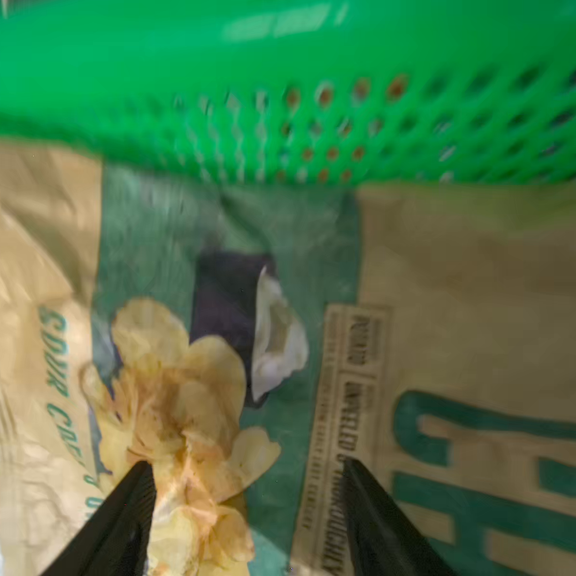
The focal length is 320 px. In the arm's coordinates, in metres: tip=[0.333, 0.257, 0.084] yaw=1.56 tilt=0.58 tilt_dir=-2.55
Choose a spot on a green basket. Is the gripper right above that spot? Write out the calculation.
Green basket: at (180, 109)
Spot straight below the gripper: (263, 456)
Gap right in the image: about -0.015 m
Gap up in the image: about 0.097 m
Image right, in the arm's axes = (cos(yaw), sin(yaw)) = (cos(1.56), sin(1.56)) = (0.011, 1.000)
Image up, in the arm's axes = (-sin(yaw), cos(yaw)) = (-1.000, 0.011)
Move = gap right * image right + gap up * image up = -0.015 * (0.011, 1.000) + 0.097 * (-1.000, 0.011) = (-0.097, -0.014) m
New position = tip + move = (0.333, 0.257) + (-0.097, -0.014) = (0.236, 0.243) m
Length of the move = sqrt((-0.097)^2 + (-0.014)^2) = 0.098 m
Lined up (within 0.02 m)? 0.098 >= 0.02, so no
